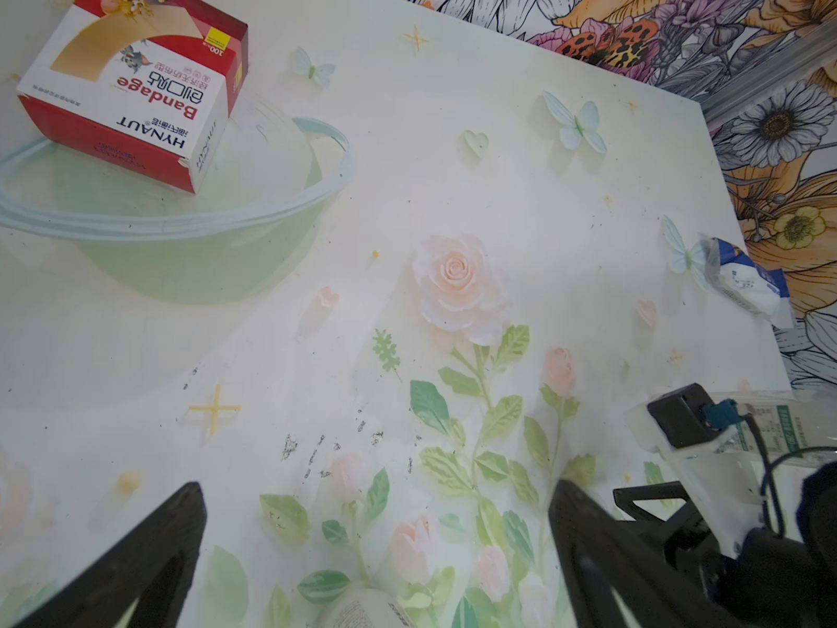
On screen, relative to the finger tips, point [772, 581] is lower.
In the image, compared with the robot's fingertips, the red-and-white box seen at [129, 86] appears higher.
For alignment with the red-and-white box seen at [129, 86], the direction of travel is left.
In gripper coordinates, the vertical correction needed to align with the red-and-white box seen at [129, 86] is 0.10m up.
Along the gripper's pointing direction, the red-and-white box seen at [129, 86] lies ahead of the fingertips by 0.22m.
